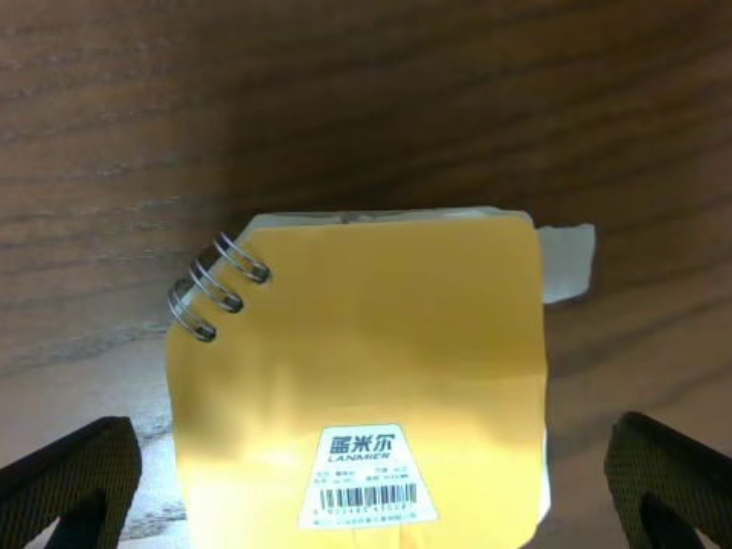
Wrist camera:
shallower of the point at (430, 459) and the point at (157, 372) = point at (430, 459)
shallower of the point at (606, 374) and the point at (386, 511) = point at (386, 511)
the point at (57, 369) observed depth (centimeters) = 12
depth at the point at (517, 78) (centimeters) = 11
